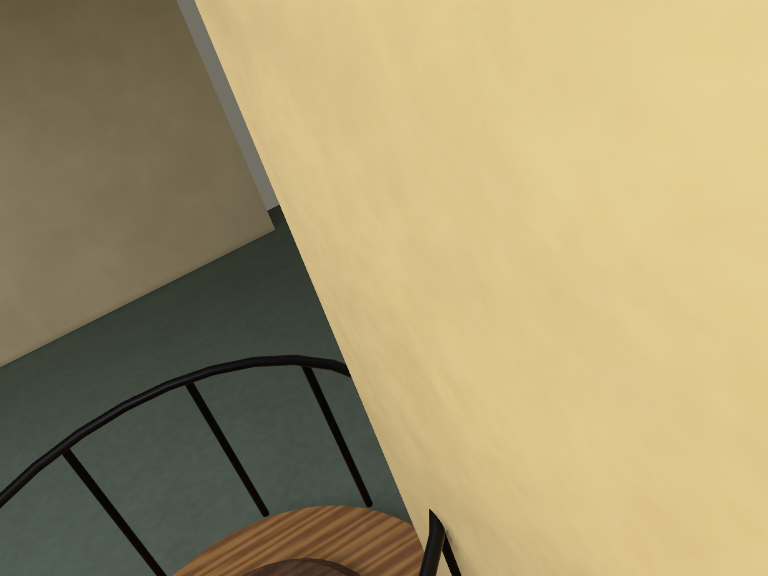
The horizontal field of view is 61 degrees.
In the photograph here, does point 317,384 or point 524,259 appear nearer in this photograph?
point 524,259

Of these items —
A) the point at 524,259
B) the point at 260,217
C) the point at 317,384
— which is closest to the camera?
the point at 524,259

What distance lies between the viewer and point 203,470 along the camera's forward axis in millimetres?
3121

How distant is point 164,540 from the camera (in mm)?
2821

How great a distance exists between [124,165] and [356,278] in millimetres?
4017

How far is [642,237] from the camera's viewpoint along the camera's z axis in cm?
40.9

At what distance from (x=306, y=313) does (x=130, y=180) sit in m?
1.697

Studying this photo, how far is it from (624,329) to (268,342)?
3.537 meters

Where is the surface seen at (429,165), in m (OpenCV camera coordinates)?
(0.043, -0.116, 0.624)

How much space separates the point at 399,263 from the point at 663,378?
1.399ft

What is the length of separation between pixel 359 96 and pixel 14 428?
13.237 feet

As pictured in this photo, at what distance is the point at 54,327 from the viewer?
4735mm

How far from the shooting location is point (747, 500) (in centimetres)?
44.6

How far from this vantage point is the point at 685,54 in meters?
0.318

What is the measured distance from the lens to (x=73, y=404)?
12.972 ft

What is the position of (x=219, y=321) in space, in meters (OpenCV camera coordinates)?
(-1.070, 0.218, 4.279)

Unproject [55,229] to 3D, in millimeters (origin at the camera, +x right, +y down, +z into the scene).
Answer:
(-2253, -401, 4511)

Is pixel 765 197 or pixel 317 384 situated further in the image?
pixel 317 384

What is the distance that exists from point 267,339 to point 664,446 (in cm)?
354.5

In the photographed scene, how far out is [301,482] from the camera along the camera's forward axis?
2869 mm

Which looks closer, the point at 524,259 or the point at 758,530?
the point at 758,530

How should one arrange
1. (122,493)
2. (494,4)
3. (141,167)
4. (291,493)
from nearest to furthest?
(494,4) → (291,493) → (122,493) → (141,167)

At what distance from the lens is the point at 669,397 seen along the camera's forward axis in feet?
1.532
